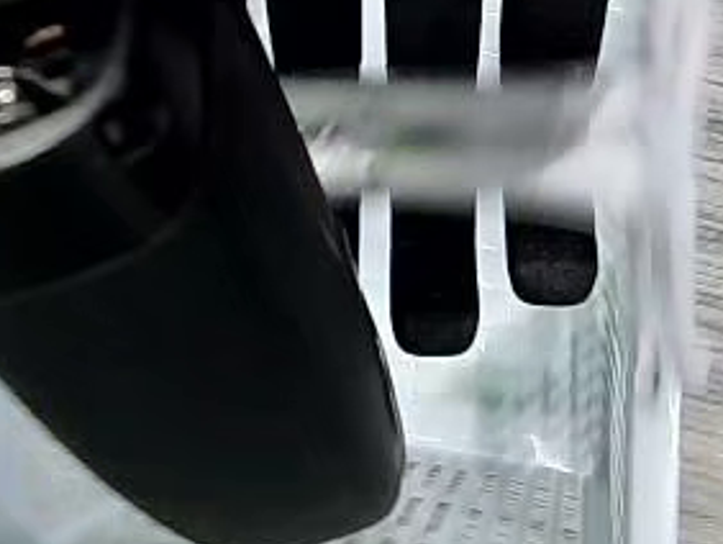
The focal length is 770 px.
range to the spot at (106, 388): 6.9 cm
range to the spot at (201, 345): 6.8 cm
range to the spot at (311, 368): 7.3 cm
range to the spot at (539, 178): 9.7 cm
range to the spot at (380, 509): 9.4 cm
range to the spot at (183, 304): 6.4 cm
